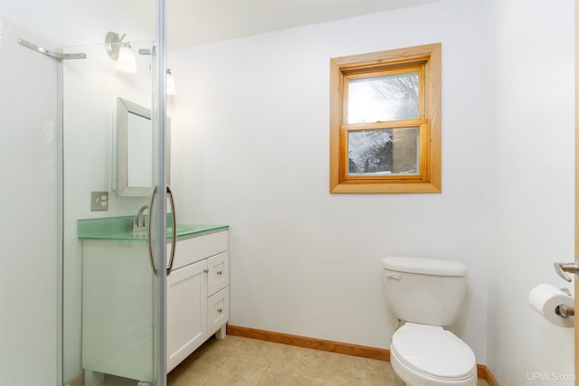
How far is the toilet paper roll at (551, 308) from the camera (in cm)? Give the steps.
Edge pixels: (528, 301), (574, 301)
Real span ≈ 14.9 cm
Apparent span = 574 - 528 = 46 px
Focal length ≈ 260 px
Depth = focal length * real span / apparent span = 260 * 14.9 / 46 = 84.2 cm
